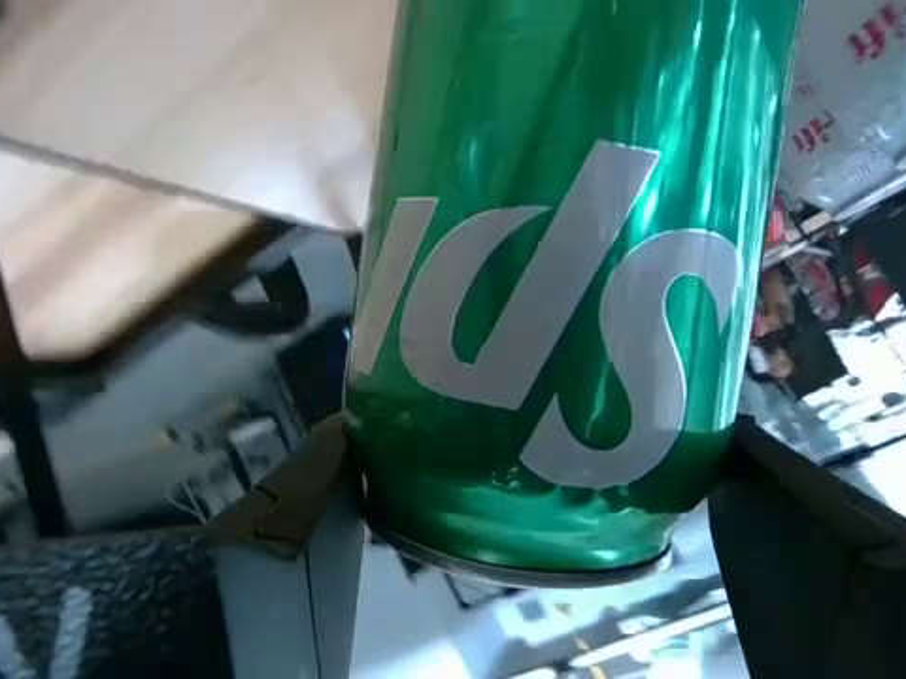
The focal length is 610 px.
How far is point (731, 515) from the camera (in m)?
0.092
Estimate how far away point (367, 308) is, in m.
0.090
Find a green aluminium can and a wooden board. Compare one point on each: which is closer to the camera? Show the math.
Green aluminium can: at (584, 121), depth ≈ 7.5 cm
Wooden board: at (202, 95), depth ≈ 20.4 cm
Comparison: 7.5 < 20.4
Closer: green aluminium can
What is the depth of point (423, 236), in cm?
8.3
